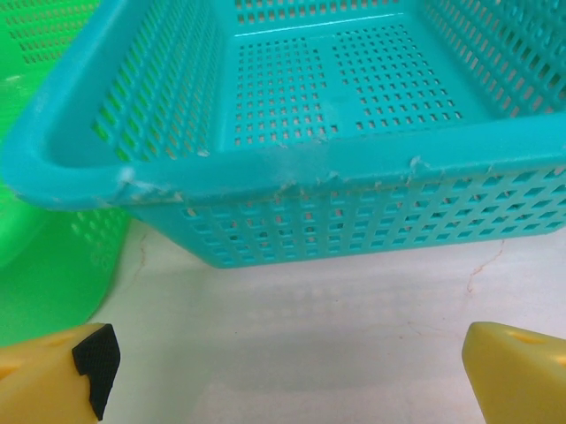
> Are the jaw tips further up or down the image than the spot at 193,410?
In the image, the jaw tips appear further up.
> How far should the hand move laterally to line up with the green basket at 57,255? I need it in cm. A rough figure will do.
I'd say 9 centimetres to the left.
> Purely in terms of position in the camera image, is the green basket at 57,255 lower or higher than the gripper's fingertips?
The green basket at 57,255 is higher in the camera image.
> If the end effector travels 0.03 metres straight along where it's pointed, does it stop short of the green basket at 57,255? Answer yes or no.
yes
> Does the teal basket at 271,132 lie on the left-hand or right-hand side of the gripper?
Left for the teal basket at 271,132.
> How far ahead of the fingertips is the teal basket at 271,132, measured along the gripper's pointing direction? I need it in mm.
The teal basket at 271,132: 191 millimetres.
